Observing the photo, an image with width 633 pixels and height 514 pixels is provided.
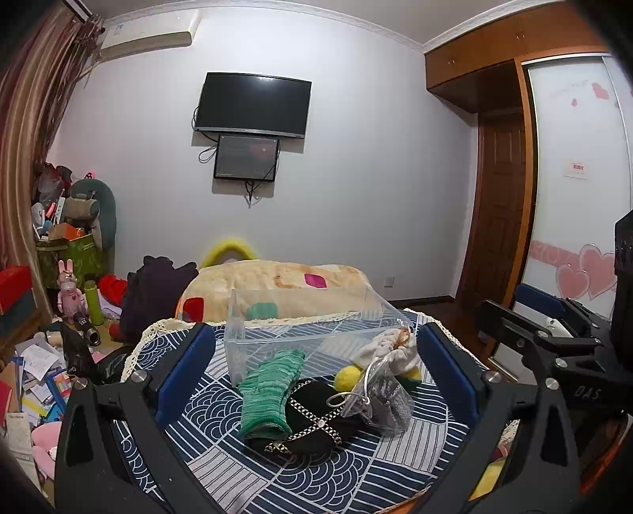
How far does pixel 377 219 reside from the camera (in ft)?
6.09

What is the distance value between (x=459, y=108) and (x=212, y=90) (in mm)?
2258

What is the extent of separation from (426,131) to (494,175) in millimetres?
788

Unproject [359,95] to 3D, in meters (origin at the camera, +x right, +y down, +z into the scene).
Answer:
(0.329, -1.229, 1.551)

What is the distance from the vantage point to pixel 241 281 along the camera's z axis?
79.7 cm

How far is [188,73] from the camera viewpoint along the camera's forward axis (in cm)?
116.6

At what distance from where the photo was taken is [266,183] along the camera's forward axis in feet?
5.10

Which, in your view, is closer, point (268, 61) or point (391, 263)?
point (268, 61)

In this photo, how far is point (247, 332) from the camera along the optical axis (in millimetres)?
408

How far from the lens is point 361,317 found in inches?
19.35

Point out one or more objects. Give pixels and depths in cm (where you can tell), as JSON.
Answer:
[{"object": "yellow ball", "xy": [347, 378], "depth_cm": 26.9}, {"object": "green knitted cloth", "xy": [269, 395], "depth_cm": 20.2}, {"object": "blue-and-white patterned cloth", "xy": [222, 411], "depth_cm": 22.8}, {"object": "clear plastic bin", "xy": [301, 336]}, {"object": "chain", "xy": [317, 427]}]

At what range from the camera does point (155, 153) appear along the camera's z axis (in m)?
1.27

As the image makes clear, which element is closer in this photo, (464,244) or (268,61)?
(268,61)

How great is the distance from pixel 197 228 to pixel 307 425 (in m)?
1.56

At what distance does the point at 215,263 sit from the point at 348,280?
1.00m

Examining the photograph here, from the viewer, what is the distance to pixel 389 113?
5.428 ft

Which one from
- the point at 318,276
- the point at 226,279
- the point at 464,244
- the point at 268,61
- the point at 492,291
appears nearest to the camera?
the point at 226,279

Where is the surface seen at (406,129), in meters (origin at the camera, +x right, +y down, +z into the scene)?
(0.740, -1.042, 1.730)
